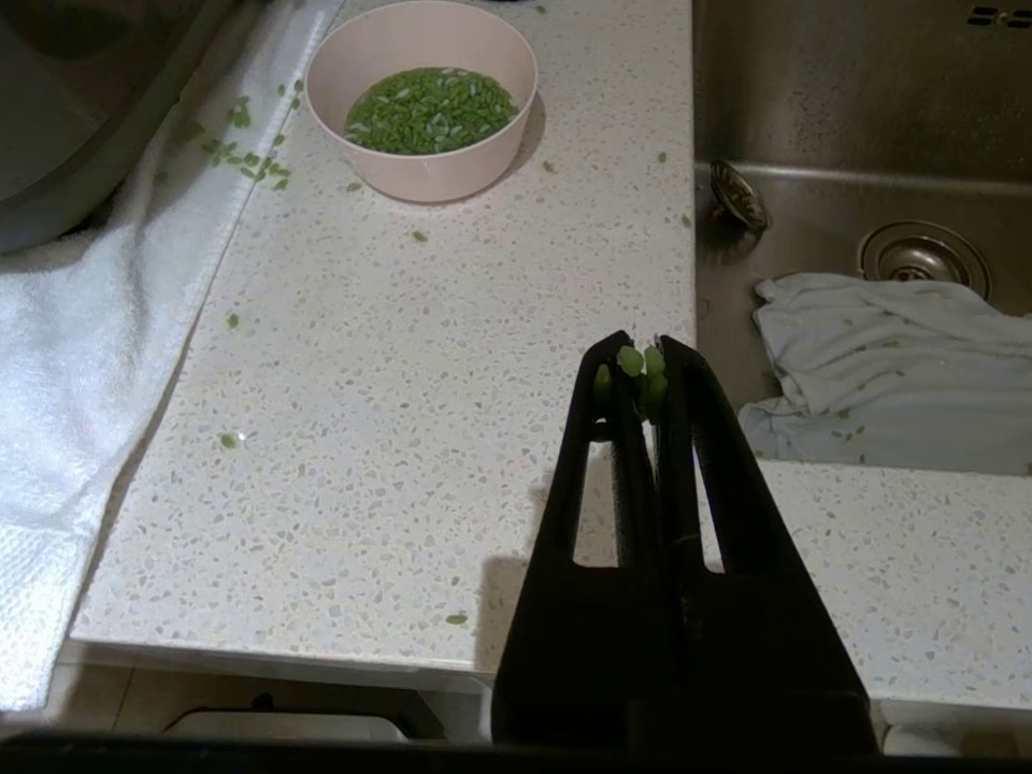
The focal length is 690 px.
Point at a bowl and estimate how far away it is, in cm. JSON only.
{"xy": [426, 33], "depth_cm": 39.3}
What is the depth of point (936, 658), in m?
0.28
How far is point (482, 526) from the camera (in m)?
0.31
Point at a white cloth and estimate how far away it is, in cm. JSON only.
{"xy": [932, 383], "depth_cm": 57.5}
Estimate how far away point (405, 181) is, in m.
0.37
